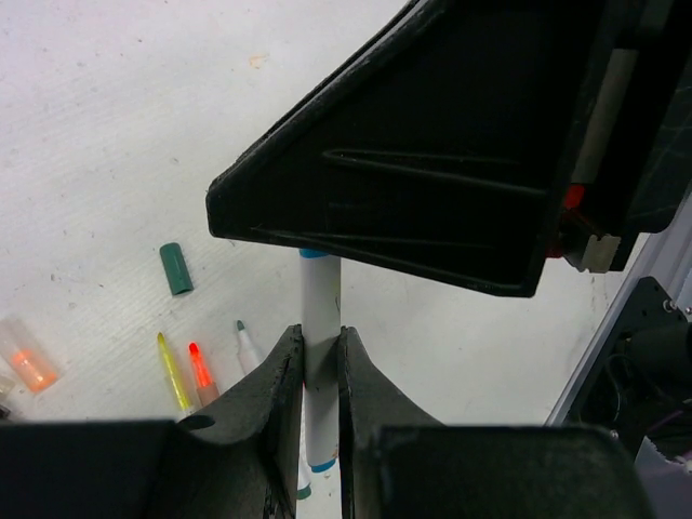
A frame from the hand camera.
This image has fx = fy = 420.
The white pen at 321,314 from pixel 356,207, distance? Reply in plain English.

roughly 4.0 cm

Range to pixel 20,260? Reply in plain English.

I'd say 22.7 cm.

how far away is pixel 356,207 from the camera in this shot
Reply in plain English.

Roughly 10.0 cm.

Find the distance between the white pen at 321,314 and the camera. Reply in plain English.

The white pen at 321,314 sits about 12.6 cm away.

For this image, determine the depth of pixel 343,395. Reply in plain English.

Looks like 8.9 cm.

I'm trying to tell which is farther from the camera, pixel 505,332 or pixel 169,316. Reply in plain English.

It's pixel 505,332.

